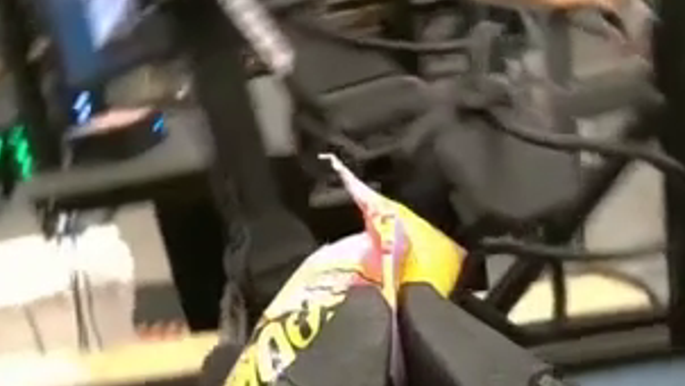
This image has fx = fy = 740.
[request] Looking at this photo, is the packet at <364, 246> or the surface at <157, 148> farther from where the picture was taken?
[reply] the surface at <157, 148>
[request] Estimate how far from the lens the surface at <572, 32> is. (in cm)
[reply] 214.4 cm
[request] how far between the surface at <144, 53> and the packet at <364, 246>
(in cm)
[reply] 109.0 cm
